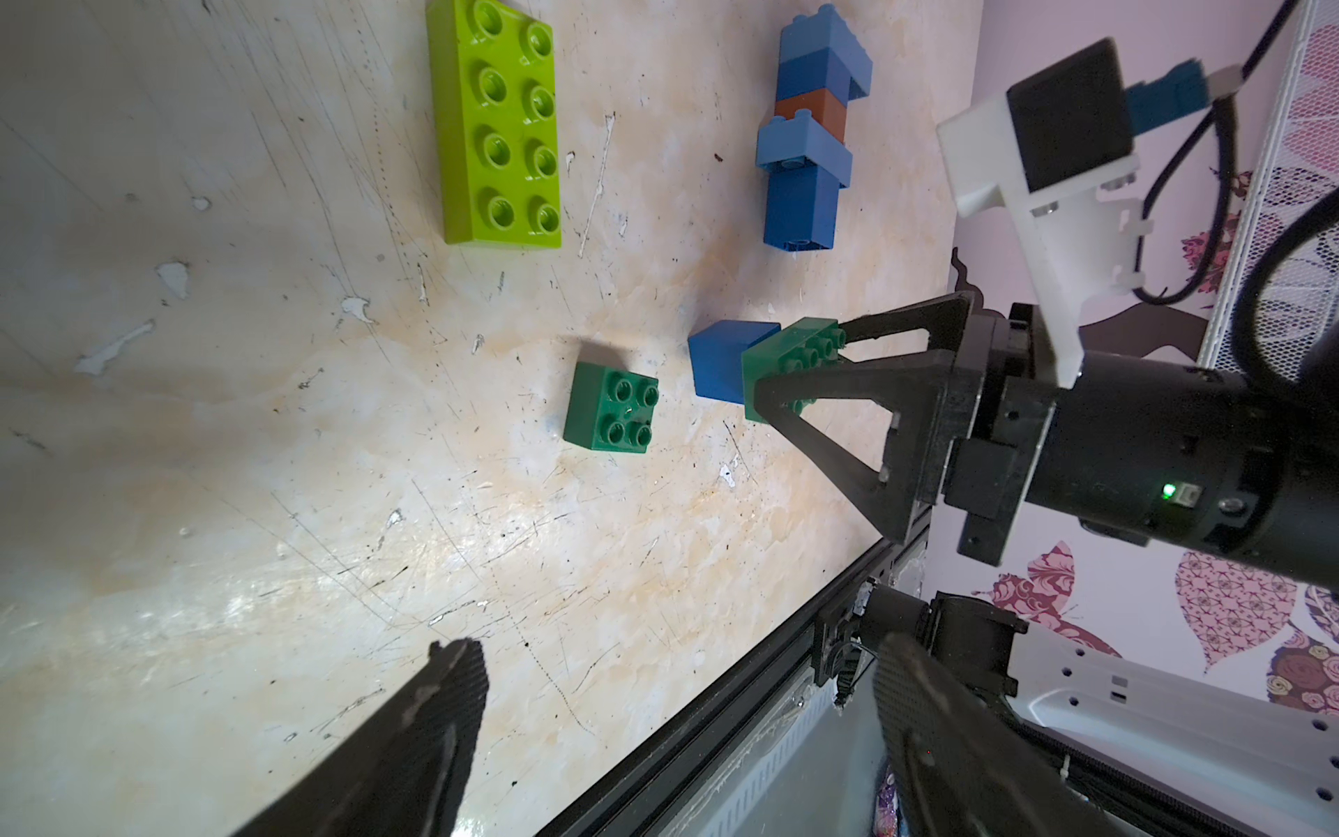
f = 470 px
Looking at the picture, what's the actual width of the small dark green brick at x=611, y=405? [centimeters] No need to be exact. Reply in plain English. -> The span of the small dark green brick at x=611, y=405 from edge to edge is 4 centimeters.
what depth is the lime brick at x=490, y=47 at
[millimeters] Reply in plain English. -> In this image, the depth of the lime brick at x=490, y=47 is roughly 134 millimeters.
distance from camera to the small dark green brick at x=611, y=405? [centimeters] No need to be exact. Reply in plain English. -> The distance from the camera to the small dark green brick at x=611, y=405 is 19 centimeters.
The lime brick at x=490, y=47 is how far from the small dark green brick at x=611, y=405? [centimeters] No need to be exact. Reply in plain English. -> Measured in 3D, the distance from the small dark green brick at x=611, y=405 to the lime brick at x=490, y=47 is 11 centimeters.
